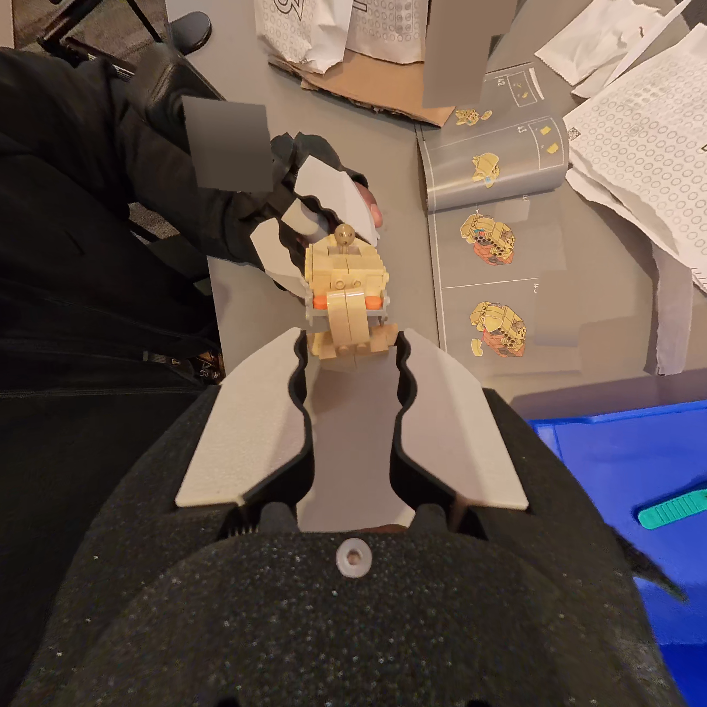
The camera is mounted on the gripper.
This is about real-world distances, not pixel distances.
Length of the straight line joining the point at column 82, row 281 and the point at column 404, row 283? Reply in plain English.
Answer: It comes to 306 mm.
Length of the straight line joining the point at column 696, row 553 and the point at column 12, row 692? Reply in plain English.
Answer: It comes to 489 mm.
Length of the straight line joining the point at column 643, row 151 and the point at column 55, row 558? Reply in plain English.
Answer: It comes to 567 mm.
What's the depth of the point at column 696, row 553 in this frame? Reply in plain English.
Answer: Around 243 mm.
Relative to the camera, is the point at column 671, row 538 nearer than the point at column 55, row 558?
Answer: no
